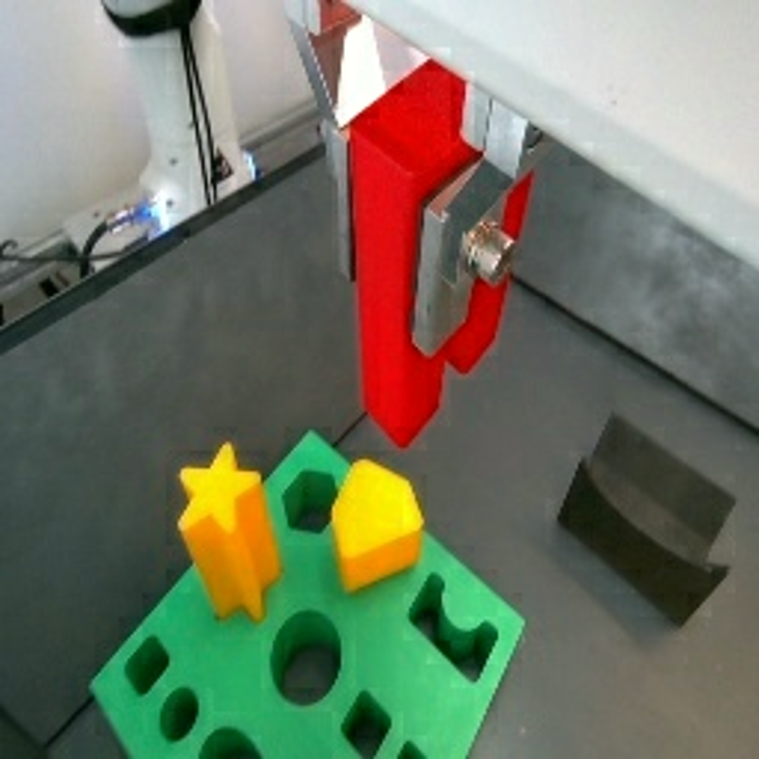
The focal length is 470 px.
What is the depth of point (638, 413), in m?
0.533
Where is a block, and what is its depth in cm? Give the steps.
Pixel: (378, 523)
Opposite edges: (333, 524), (422, 524)
Apparent size = 422 - 333 = 89 px
Physical size ≈ 6.6 cm
Depth = focal length × physical size / apparent size = 470 × 6.6 / 89 = 34.9 cm
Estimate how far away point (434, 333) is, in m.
0.136
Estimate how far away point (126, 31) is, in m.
0.478
